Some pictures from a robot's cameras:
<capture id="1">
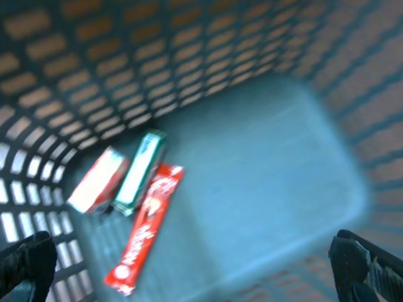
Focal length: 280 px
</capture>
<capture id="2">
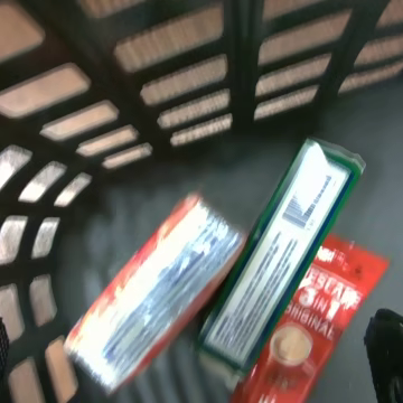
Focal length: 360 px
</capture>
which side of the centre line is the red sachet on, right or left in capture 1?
left
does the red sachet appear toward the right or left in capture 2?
right
